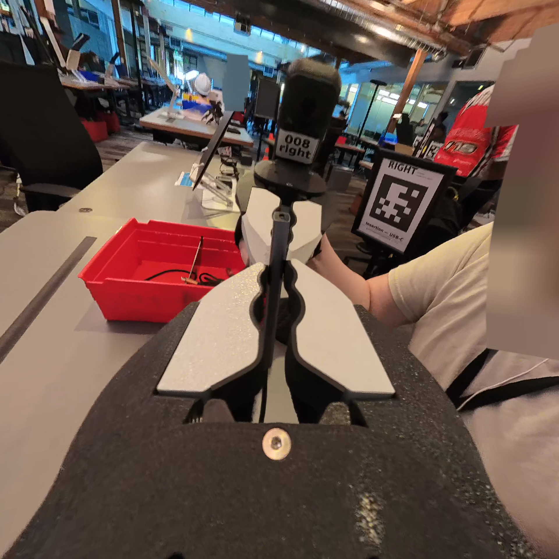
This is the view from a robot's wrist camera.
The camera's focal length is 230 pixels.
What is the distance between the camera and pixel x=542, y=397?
0.262 meters

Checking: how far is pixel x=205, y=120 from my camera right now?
2.029 meters

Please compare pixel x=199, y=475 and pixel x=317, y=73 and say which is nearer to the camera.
Pixel x=199, y=475

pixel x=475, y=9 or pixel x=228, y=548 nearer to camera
Pixel x=228, y=548

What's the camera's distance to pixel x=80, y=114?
3.612 meters

